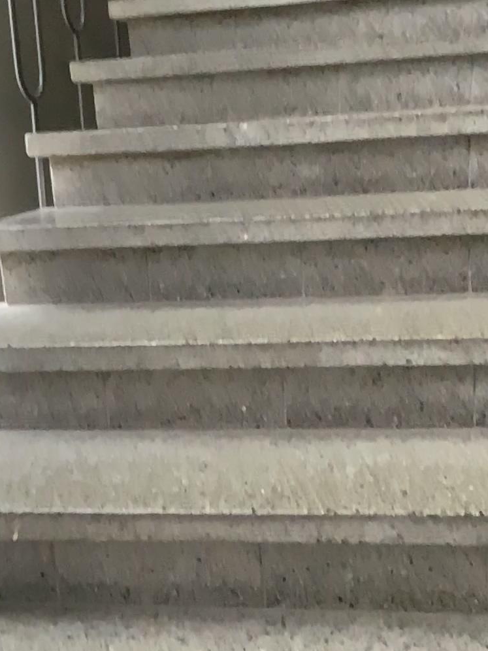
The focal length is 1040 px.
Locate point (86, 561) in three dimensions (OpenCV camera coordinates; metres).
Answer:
(-0.23, 0.34, 1.49)

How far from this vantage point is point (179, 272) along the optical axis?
79.9 inches

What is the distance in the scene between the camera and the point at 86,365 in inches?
68.0

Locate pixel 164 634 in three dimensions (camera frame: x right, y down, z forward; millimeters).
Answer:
(-109, 426, 1427)

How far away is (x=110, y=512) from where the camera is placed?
1.45 m

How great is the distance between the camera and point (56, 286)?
6.82 feet

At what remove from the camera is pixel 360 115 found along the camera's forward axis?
7.45 ft

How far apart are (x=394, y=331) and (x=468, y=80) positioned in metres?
0.94

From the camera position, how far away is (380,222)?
6.23 feet

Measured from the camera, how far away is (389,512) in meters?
1.40

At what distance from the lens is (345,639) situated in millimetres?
1379

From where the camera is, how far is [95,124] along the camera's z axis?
2494 mm

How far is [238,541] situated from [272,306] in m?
0.51

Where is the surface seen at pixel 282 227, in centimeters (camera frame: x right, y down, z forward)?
(7, -18, 193)
